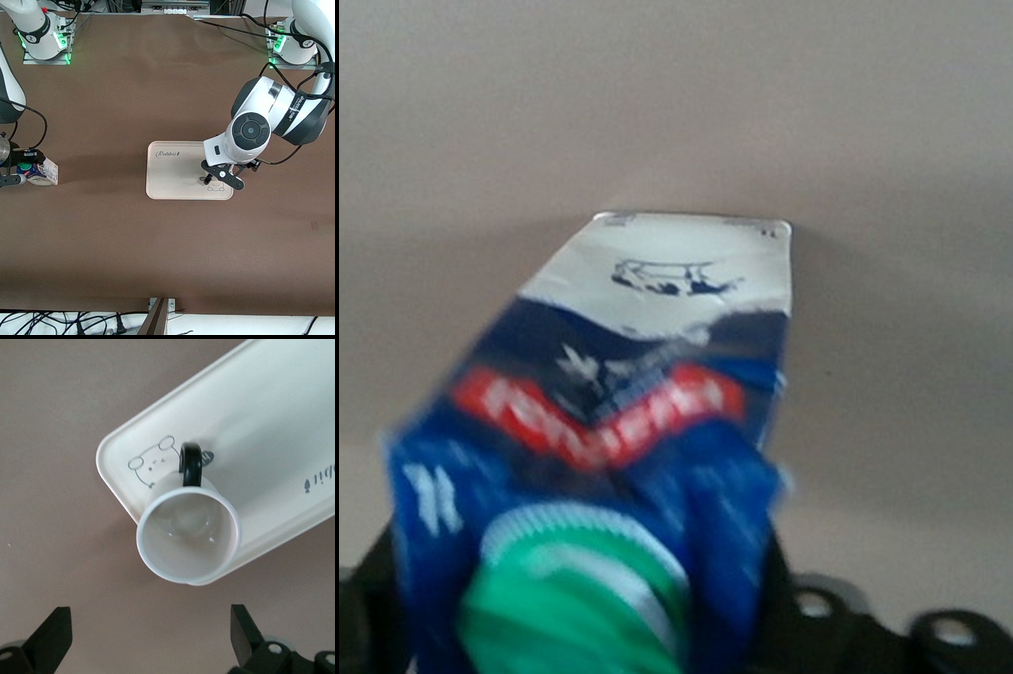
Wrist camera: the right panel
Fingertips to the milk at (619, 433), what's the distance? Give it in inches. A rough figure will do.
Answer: 2 inches.
